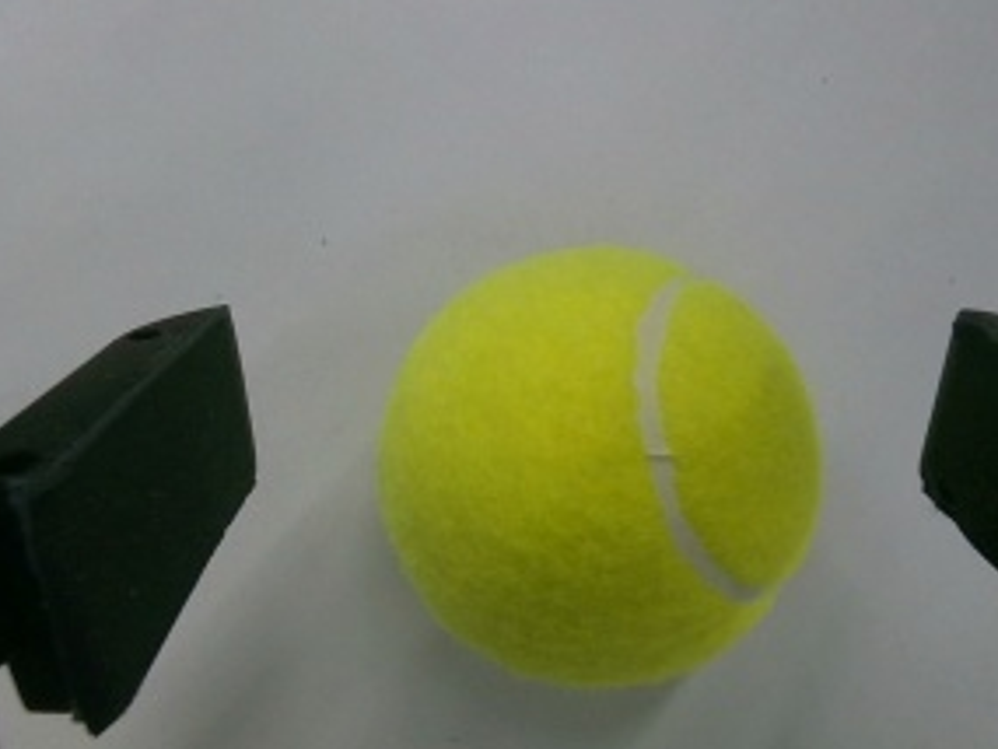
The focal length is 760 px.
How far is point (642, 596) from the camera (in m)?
0.088
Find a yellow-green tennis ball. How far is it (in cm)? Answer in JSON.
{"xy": [597, 453], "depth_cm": 8.5}
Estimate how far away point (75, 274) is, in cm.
14.5
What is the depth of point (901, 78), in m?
0.189
